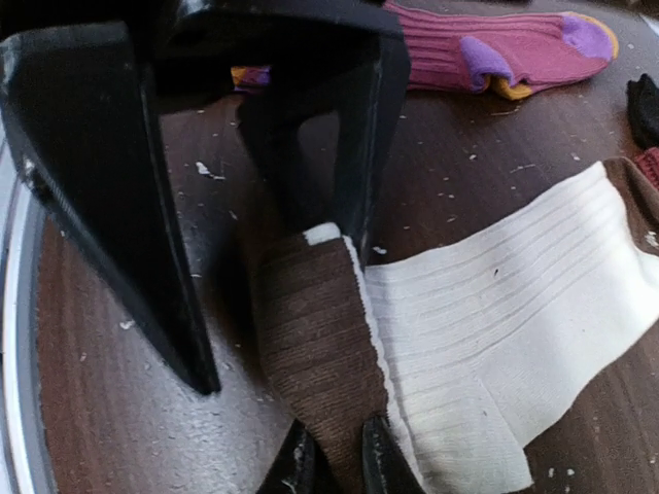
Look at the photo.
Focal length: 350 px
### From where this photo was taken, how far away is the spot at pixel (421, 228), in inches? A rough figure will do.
5 inches

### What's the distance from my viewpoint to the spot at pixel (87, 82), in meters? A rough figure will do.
0.03 meters

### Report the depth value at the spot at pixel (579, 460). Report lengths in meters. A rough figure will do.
0.10 meters

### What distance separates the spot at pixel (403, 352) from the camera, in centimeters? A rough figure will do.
12 centimeters

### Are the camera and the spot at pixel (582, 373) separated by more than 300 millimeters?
no

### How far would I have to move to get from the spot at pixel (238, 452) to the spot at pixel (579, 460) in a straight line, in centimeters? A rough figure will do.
13 centimeters

